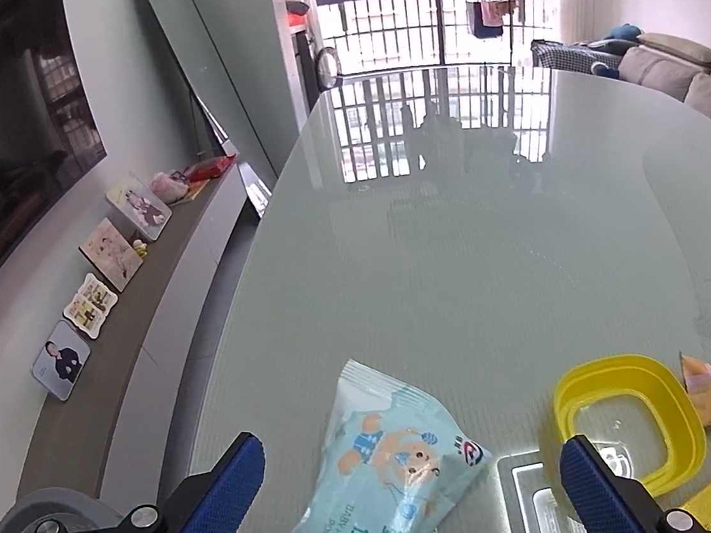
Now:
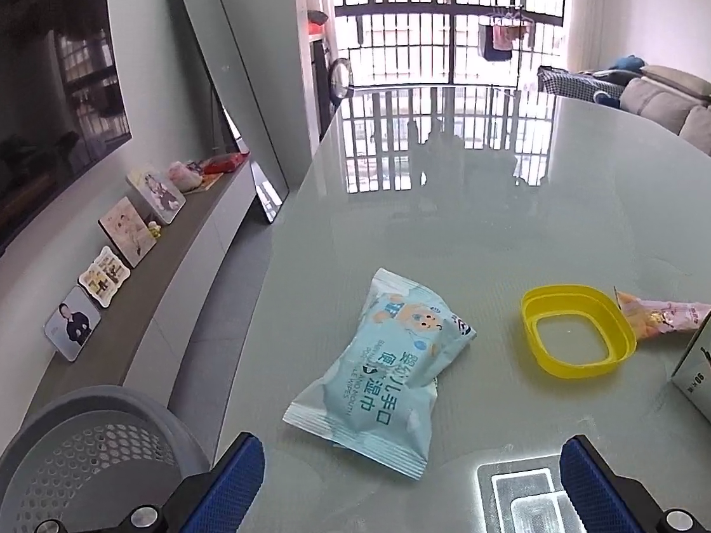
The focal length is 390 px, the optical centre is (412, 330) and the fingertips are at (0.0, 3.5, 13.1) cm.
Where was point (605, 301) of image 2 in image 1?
[662, 374]
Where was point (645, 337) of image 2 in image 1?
out of view
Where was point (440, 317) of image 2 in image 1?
[436, 453]
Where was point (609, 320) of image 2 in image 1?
[669, 403]
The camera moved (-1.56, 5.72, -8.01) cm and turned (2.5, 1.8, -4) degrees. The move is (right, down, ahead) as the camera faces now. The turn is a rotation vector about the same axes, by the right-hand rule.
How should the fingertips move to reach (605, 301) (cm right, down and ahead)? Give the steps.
In image 1: (662, 374)
Lens distortion: too large to triangulate
Estimated depth ≈ 24.2 cm
Right of the camera ≈ 13.1 cm
Down from the camera ≈ -2.0 cm
Offset = (right, down, depth) - fingertips = (13.1, -2.0, 24.2) - (0.0, 3.5, 13.1) = (13.1, -5.5, 11.1) cm
Would closing now pinch that exact spot? no
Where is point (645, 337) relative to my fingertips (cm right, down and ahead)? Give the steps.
In image 1: out of view, so can't triangulate
Estimated depth ≈ 23.2 cm
Right of the camera ≈ 15.9 cm
Down from the camera ≈ 0.4 cm
Offset = (right, down, depth) - fingertips = (15.9, 0.4, 23.2) - (0.0, 3.5, 13.1) = (15.9, -3.1, 10.1) cm
Would closing now pinch that exact spot? no
